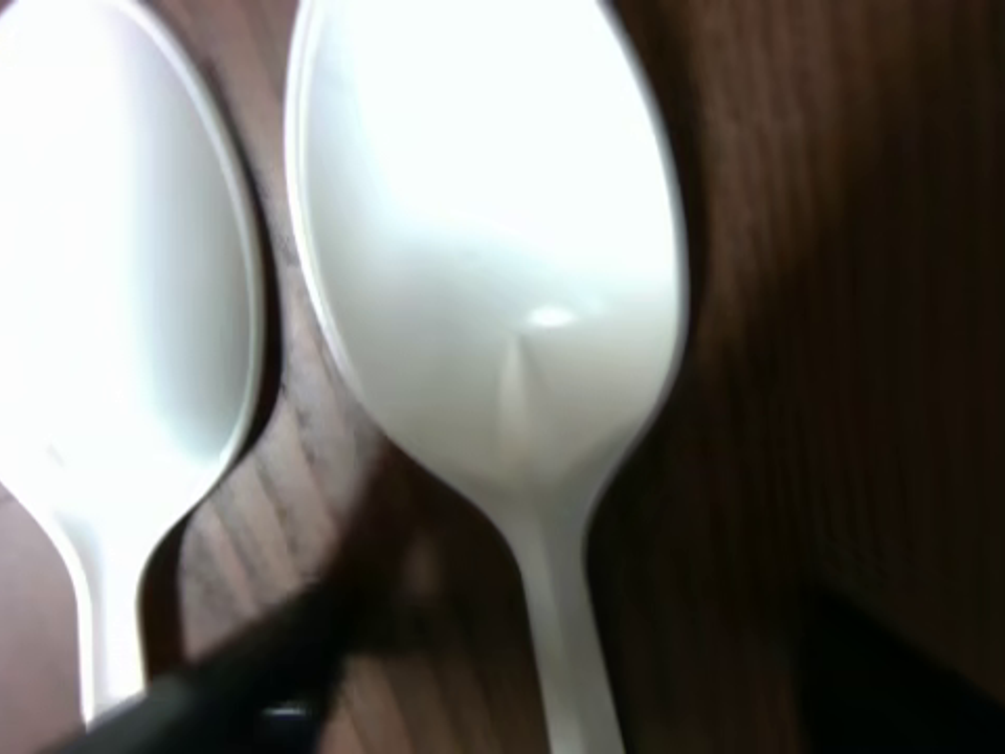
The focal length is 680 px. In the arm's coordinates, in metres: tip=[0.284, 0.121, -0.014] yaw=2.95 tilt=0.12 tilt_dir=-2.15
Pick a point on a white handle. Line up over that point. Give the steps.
White handle: pixel (581, 721)
Where the gripper would land: (553, 612)
Offset right in the picture ≈ 0.004 m
Offset up in the picture ≈ -0.021 m
Picture right, in the arm's axes = (cos(yaw), sin(yaw)) = (cos(2.95), sin(2.95)) = (-0.982, 0.190)
Picture up, in the arm's axes = (-sin(yaw), cos(yaw)) = (-0.190, -0.982)
Move = offset right × picture right + offset up × picture up = 0.004 × (-0.982, 0.190) + (-0.021) × (-0.190, -0.982) = (0.000, 0.021) m
Target = tip + move = (0.284, 0.121) + (0.000, 0.021) = (0.284, 0.142) m
Distance to move = √(0.000² + 0.021²) = 0.021 m
Lined up before moving (within 0.02 m)? 0.021 ≥ 0.02, so no
